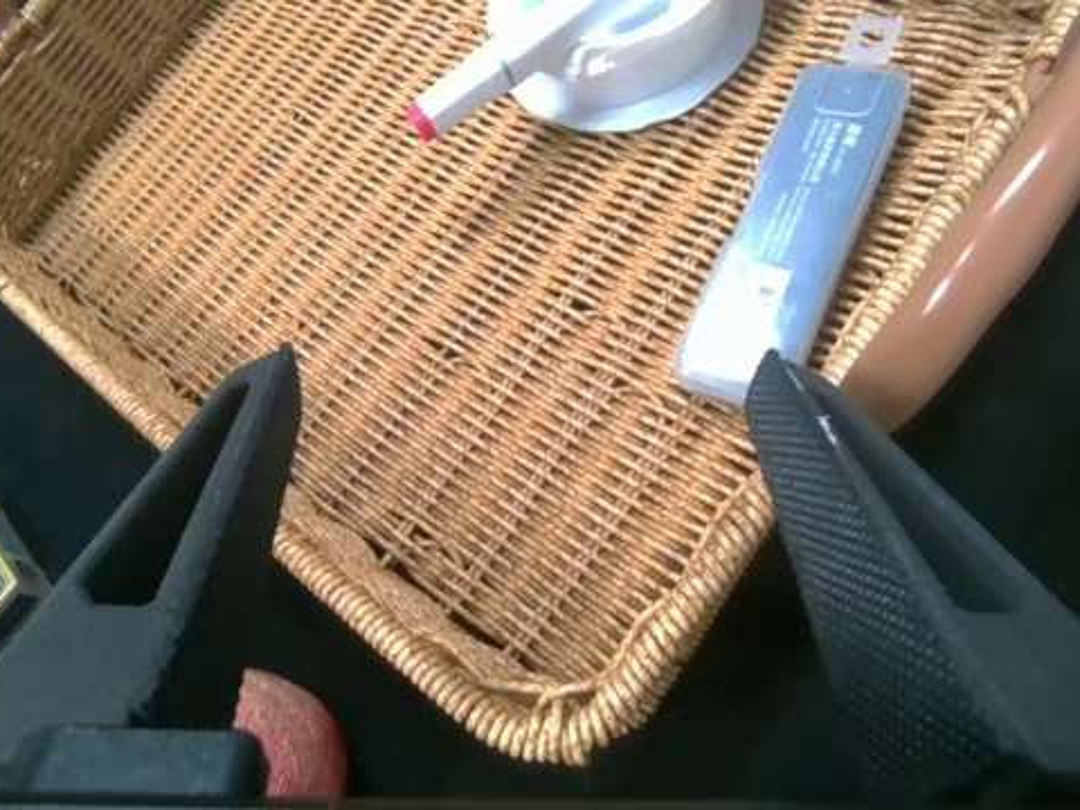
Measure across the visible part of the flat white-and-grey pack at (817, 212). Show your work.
Real span ≈ 3.5 cm
Edges: (754, 186), (857, 230)
Apparent span = sqrt((857 - 754)^2 + (230 - 186)^2) = 112 px
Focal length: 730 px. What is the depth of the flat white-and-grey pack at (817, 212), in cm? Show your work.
Distance = focal length * real span / apparent span = 730 * 3.5 / 112 = 22.8 cm
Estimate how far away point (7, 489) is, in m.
0.319
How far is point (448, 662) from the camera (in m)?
0.173
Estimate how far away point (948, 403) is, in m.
0.220
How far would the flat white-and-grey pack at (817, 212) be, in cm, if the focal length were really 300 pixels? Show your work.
Distance = focal length * real span / apparent span = 300 * 3.5 / 112 = 9.4 cm
